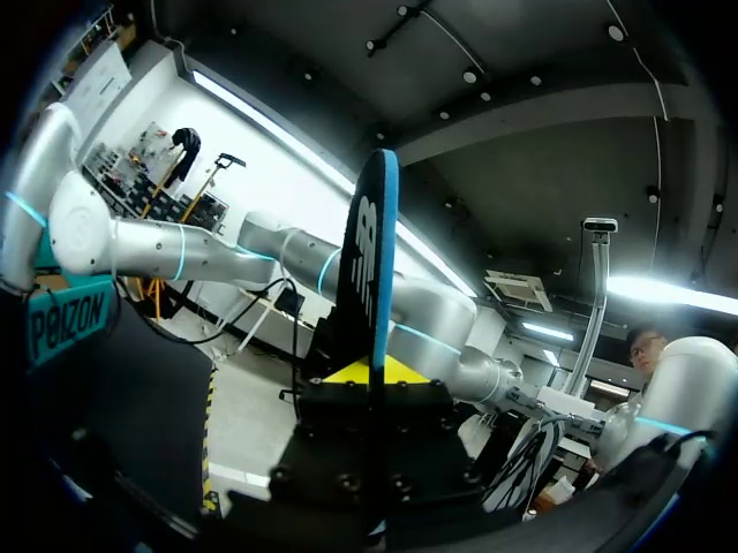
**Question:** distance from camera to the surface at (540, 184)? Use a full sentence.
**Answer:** The surface at (540, 184) appears at a camera distance of 87 inches.

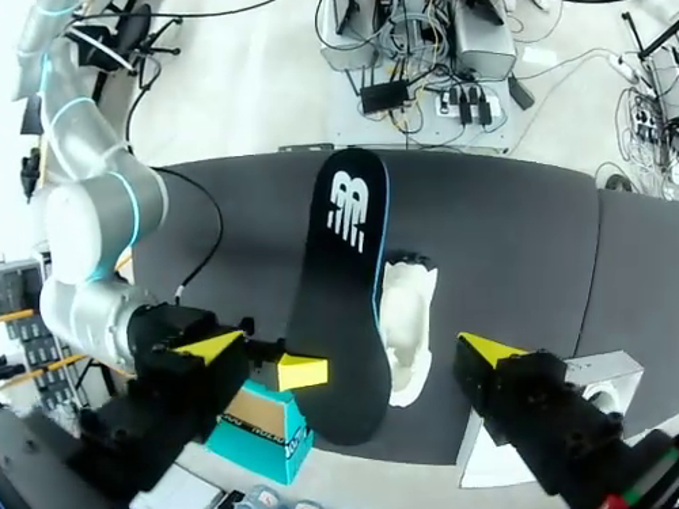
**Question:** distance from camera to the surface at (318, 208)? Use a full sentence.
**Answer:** The surface at (318, 208) appears at a camera distance of 9 inches.

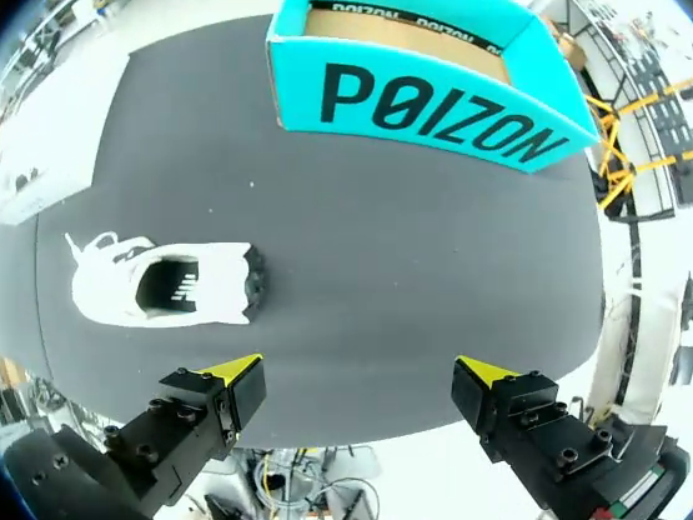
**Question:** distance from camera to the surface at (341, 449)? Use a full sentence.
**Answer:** The surface at (341, 449) appears at a camera distance of 35 inches.

